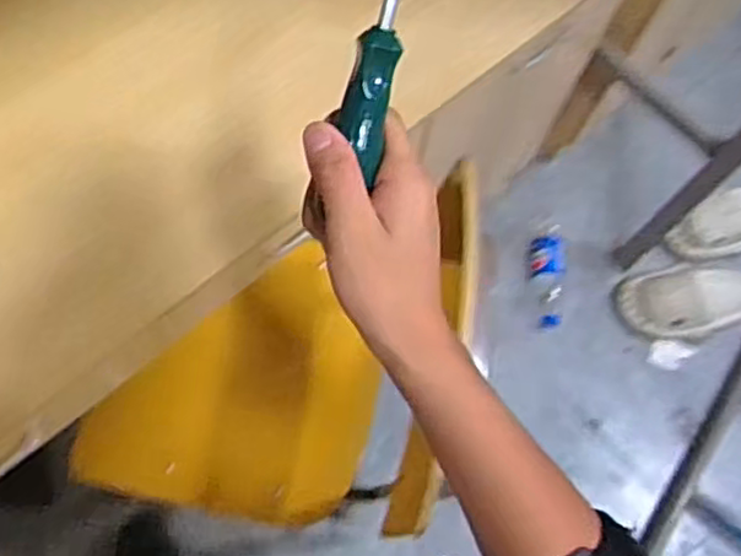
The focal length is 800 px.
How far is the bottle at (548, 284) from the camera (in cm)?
152.3
